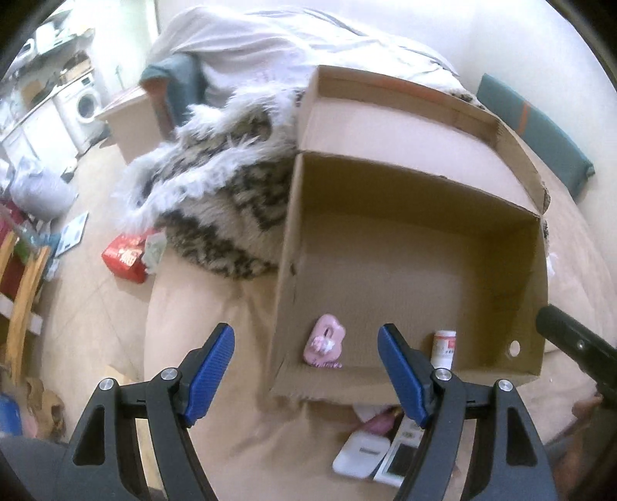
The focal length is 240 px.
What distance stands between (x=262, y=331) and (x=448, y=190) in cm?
23.5

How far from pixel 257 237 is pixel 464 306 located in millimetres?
264

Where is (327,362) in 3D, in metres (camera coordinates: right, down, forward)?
(0.021, 0.103, 0.228)

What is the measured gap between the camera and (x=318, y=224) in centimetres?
27.0

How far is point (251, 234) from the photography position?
0.808ft

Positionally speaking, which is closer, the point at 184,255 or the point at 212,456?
the point at 212,456

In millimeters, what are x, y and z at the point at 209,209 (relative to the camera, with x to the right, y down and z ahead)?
(-105, -57, 240)

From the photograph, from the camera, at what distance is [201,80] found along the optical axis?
36.1 cm

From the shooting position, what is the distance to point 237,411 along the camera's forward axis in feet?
0.649

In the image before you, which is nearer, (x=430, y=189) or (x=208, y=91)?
(x=430, y=189)

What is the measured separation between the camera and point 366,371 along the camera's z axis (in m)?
0.217

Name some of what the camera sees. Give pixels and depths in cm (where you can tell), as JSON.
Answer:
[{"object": "open cardboard box", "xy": [498, 266], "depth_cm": 24.7}, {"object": "screen", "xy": [401, 459]}, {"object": "fuzzy leopard-print garment", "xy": [216, 197], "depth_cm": 24.0}, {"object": "red packet", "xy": [125, 256], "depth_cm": 69.4}, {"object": "white case", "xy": [361, 455], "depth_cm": 16.0}, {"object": "red label", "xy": [444, 347], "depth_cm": 21.6}]

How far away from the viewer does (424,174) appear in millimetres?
173

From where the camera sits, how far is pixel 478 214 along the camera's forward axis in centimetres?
20.6

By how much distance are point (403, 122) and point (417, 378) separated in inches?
10.78

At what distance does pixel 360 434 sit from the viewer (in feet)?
0.564

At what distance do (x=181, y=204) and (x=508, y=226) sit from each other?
0.388 m

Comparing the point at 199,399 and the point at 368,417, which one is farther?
the point at 368,417
